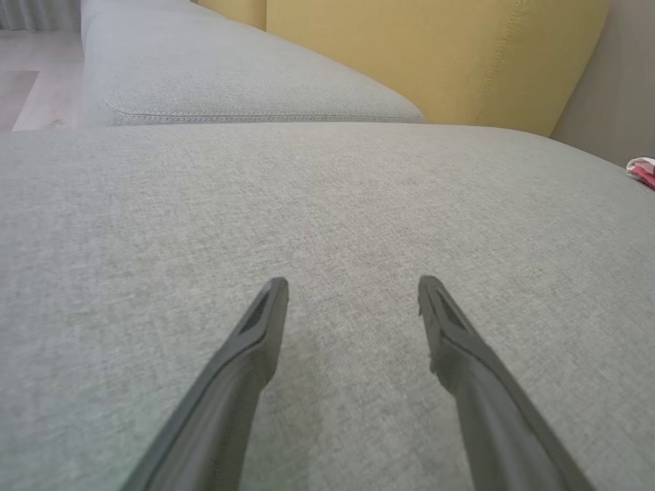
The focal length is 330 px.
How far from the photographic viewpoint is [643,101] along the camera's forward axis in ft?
2.009

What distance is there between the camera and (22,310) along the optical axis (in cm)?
10.4

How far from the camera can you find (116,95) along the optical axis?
447 millimetres

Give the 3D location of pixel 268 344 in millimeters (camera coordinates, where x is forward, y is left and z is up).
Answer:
(82, 14, -24)

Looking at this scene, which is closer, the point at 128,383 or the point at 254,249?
the point at 128,383

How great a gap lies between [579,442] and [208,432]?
0.360ft

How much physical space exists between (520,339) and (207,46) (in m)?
0.730

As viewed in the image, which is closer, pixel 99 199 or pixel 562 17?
pixel 99 199

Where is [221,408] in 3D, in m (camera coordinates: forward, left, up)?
(0.065, 0.021, -0.032)

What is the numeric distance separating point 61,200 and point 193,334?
0.100 m

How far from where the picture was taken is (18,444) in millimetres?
76

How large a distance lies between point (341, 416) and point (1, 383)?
88 millimetres

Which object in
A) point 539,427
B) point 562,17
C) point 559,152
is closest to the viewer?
point 539,427

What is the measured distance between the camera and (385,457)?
0.275 feet

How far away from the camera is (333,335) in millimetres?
111

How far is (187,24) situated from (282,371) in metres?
1.050

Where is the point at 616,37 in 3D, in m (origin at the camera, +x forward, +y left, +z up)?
(0.627, -0.583, 0.425)

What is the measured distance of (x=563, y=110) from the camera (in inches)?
29.17

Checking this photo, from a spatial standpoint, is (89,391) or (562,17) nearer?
(89,391)

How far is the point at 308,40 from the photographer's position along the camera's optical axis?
1.089 metres

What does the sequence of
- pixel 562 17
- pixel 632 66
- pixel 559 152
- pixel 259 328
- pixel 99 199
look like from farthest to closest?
1. pixel 632 66
2. pixel 562 17
3. pixel 559 152
4. pixel 99 199
5. pixel 259 328

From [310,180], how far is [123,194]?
9.3 centimetres

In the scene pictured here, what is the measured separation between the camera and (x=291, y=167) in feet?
0.693
